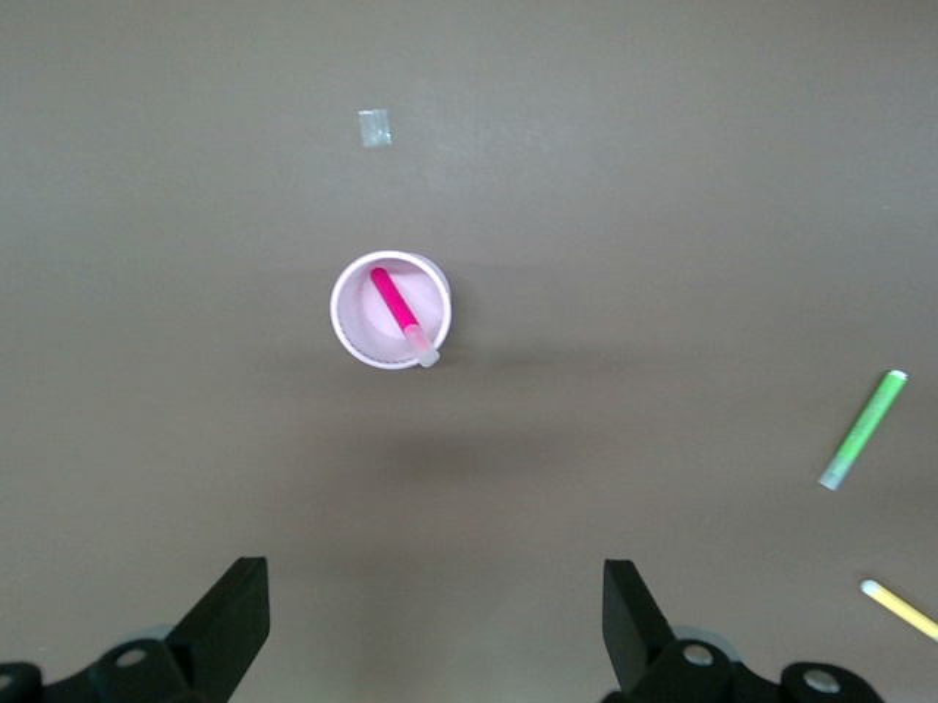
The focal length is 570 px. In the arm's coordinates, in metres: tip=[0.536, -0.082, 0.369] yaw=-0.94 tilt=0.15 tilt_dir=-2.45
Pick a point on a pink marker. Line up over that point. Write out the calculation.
Pink marker: pixel (428, 355)
Spot straight below the gripper: (458, 331)
Offset right in the image ~ -0.020 m
Offset up in the image ~ 0.003 m
Image right, in the arm's axes = (cos(yaw), sin(yaw)) = (cos(-0.94), sin(-0.94)) = (0.590, -0.808)
Image up, in the arm's axes = (-sin(yaw), cos(yaw)) = (0.808, 0.590)
Move = offset right * image right + offset up * image up = -0.020 * (0.590, -0.808) + 0.003 * (0.808, 0.590) = (-0.009, 0.018) m
Goal = tip + move = (0.536, -0.082) + (-0.009, 0.018) = (0.527, -0.064) m
Length of the move = sqrt((-0.009)**2 + 0.018**2) = 0.02012 m
Lined up to begin with (within 0.02 m)? 0.02012 >= 0.02, so no
